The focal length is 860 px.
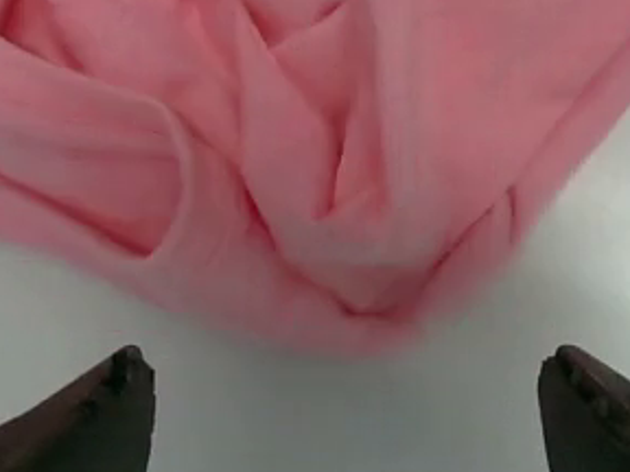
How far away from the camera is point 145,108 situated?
0.220 meters

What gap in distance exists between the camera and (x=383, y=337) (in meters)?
0.247

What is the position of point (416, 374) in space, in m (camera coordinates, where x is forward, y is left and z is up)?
(0.245, -0.029, -0.040)

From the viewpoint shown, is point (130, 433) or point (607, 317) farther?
point (607, 317)

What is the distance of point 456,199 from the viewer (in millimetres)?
229

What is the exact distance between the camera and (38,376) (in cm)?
27.4

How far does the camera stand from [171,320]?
0.263m

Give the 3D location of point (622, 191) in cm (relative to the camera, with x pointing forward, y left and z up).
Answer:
(23.2, -8.4, 1.2)

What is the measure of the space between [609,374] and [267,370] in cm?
14.5

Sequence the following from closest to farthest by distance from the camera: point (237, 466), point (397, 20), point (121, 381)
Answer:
point (121, 381)
point (397, 20)
point (237, 466)

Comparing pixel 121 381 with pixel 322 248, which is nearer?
pixel 121 381

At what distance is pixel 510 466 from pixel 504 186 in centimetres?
7.9

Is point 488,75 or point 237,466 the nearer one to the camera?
point 488,75

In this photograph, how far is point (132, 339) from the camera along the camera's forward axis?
0.266 meters

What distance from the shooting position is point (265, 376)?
0.840 feet

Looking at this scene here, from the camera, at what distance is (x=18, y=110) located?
0.226 meters

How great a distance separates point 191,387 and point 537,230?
0.112 m

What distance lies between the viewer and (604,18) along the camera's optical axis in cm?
22.8

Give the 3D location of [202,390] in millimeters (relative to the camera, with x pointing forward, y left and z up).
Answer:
(261, 34, -46)

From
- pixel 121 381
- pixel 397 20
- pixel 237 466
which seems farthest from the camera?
pixel 237 466

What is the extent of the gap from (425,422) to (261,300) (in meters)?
0.059

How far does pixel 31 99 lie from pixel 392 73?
9.3cm

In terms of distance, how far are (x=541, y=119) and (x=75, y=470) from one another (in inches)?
6.55
